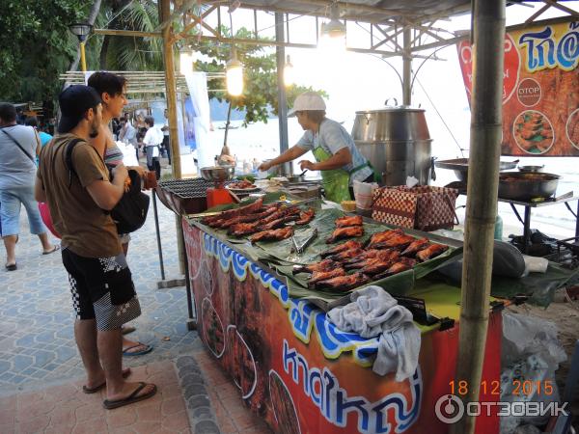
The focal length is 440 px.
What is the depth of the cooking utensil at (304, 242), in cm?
298.0
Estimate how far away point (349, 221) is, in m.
3.189
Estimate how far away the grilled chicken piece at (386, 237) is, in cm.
283.6
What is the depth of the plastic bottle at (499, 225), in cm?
469.3
